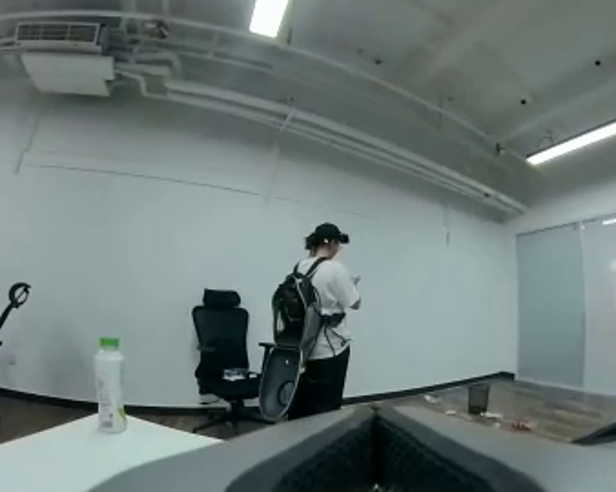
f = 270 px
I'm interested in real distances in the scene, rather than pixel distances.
[INFO] spatial distance the spot at pixel [358, 230] to the spot at pixel [135, 272]: 2.25 metres
[INFO] depth offset the spot at pixel [398, 132] relative to the spot at pixel [155, 148]: 0.81 metres
[INFO] depth at the spot at pixel [135, 272]: 2.31 metres
[INFO] camera depth of the spot at pixel [443, 133]: 3.17 metres
[INFO] depth of the spot at pixel [456, 195]: 3.77 metres
[INFO] depth reading for the spot at pixel [358, 230]: 3.10 metres
[INFO] the spot at pixel [443, 152] depth (from camera): 3.57 metres
